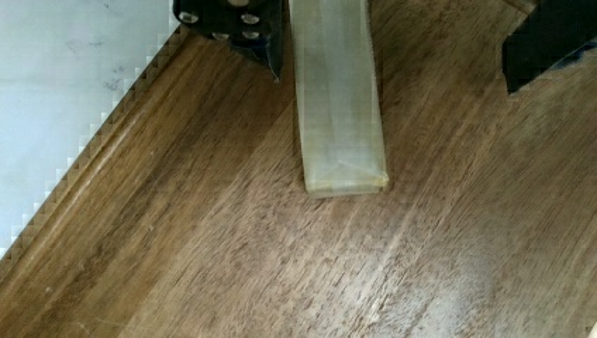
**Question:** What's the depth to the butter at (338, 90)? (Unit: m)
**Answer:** Seen from the camera, the butter at (338, 90) lies at a depth of 0.185 meters.

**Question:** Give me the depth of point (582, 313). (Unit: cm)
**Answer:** Point (582, 313) appears at a camera distance of 18.3 centimeters.

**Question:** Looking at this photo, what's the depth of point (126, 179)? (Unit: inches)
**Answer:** The z-distance from the camera to point (126, 179) is 8.0 inches.

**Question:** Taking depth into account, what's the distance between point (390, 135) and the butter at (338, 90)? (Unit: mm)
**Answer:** Taking depth into account, point (390, 135) and the butter at (338, 90) are 34 millimeters apart.

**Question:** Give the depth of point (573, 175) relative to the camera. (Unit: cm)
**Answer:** Point (573, 175) lies at roughly 19.2 centimeters from the camera.

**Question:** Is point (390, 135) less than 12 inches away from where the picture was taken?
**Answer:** yes

